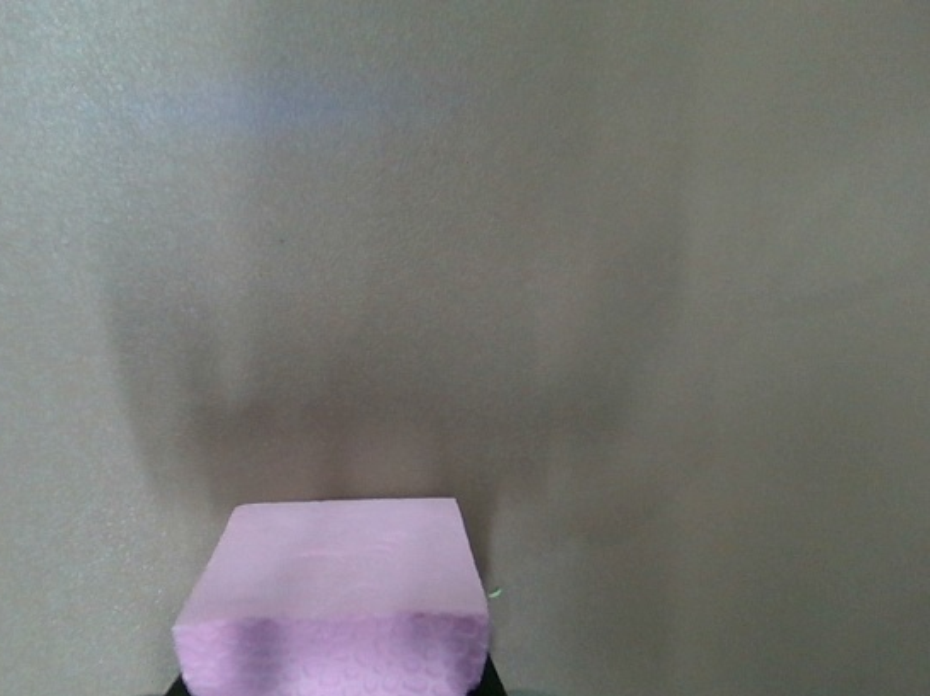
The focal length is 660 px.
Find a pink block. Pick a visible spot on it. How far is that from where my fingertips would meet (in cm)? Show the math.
Where the fingertips would meet: at (345, 650), depth ≈ 16.4 cm
Pink block: at (329, 630), depth ≈ 11.8 cm
Forward = object depth − fingertip depth = 11.8 − 16.4 = -4.6 cm
Right of the fingertips ≈ 0.0 cm
Down from the fingertips ≈ -2.0 cm
Straight-line distance = √(forward² + right² + down²) = √((-4.6)² + 0.0² + (-2.0)²) = 5.0 cm
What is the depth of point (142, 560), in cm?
17.9
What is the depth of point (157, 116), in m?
0.153
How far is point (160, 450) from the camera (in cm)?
17.2
